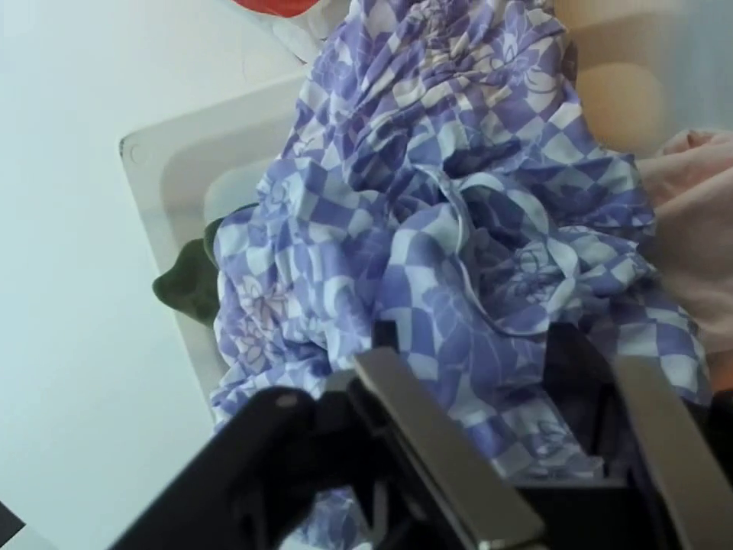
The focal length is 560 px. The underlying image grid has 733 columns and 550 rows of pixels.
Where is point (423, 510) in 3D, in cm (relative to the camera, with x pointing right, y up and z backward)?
(0.9, -3.6, -8.5)

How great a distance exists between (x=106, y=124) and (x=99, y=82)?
0.118 feet

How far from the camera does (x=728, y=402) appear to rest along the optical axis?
119 millimetres

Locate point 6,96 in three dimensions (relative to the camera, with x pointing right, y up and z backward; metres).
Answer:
(-0.330, 0.164, -0.519)

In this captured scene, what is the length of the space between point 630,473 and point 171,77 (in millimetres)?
479

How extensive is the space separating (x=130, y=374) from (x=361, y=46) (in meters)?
0.434

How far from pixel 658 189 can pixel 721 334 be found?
0.080 meters

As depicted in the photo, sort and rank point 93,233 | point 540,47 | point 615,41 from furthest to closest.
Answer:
1. point 93,233
2. point 615,41
3. point 540,47

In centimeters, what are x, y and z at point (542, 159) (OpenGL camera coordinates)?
(7.9, 5.2, -25.0)

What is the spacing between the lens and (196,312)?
0.343 metres

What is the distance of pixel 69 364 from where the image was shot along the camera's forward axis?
1.899 ft

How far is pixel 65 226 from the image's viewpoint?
536 millimetres

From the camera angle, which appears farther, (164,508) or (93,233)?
(93,233)

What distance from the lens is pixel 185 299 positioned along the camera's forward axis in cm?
34.3

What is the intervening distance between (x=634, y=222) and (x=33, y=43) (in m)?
0.520

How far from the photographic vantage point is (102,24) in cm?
48.5

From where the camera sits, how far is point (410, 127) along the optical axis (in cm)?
25.8

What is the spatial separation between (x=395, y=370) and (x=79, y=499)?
26.03 inches

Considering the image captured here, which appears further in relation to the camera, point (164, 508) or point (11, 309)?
point (11, 309)

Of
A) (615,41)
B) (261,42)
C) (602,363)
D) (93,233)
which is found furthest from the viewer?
(93,233)

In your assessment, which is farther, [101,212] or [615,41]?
[101,212]

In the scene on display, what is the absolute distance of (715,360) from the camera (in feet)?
0.967

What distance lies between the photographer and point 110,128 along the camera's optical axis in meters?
0.502
